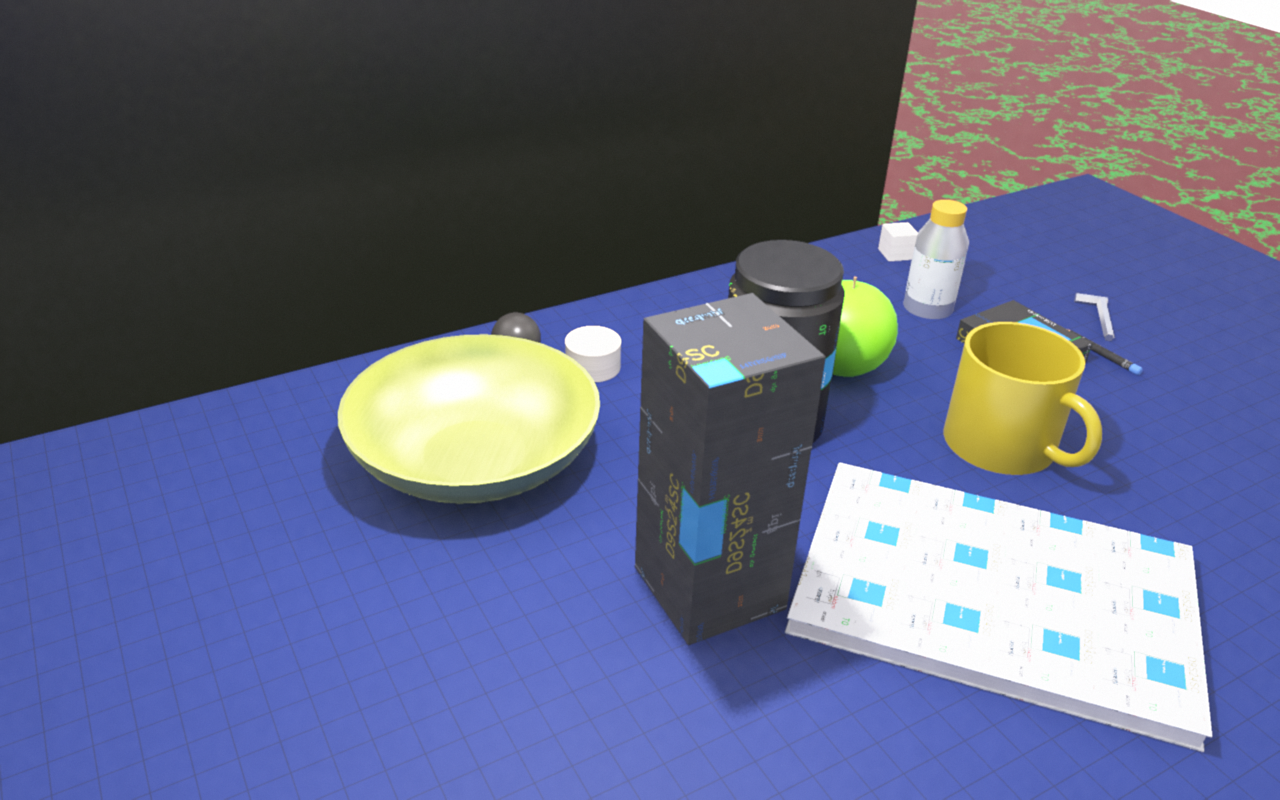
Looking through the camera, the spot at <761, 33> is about 1364 mm away.
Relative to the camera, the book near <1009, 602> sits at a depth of 664 mm.
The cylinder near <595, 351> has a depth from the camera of 867 mm.
